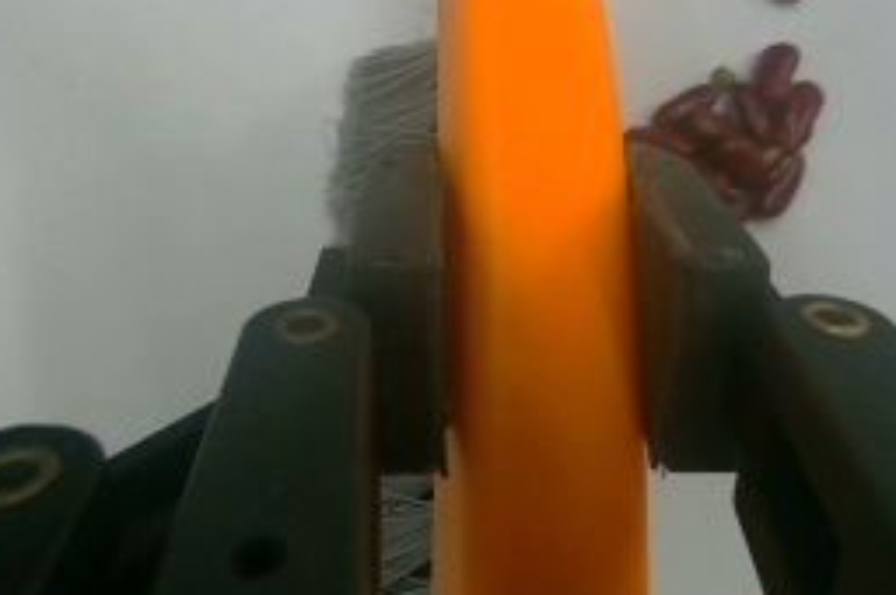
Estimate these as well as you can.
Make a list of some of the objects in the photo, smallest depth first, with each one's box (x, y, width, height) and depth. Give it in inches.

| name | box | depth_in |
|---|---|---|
| red kidney bean | [752, 154, 53, 66] | 6.1 |
| red kidney bean | [714, 140, 56, 46] | 6.2 |
| red kidney bean | [623, 126, 73, 32] | 6.2 |
| red kidney bean | [770, 80, 56, 74] | 6.3 |
| red kidney bean | [686, 108, 60, 39] | 6.3 |
| red kidney bean | [735, 84, 35, 60] | 6.3 |
| red kidney bean | [651, 84, 70, 46] | 6.3 |
| red kidney bean | [752, 42, 50, 60] | 6.4 |

